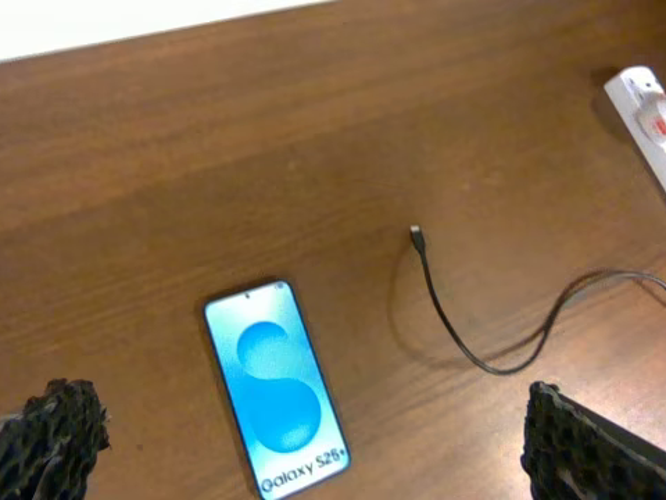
Measured from the camera, the surface at (0, 229) is 338 mm away.
The surface at (404, 110) sits 479 mm from the camera.
The distance separating the surface at (0, 229) and the surface at (312, 228) is roughly 249 mm.
From the viewpoint of this photo, the surface at (118, 61) is 405 mm away.
From where the picture was taken, the surface at (312, 228) is about 410 mm away.
The Euclidean distance from the surface at (178, 143) to the surface at (404, 110) measures 234 mm.
From the viewpoint of this photo, the surface at (407, 327) is 408 mm away.
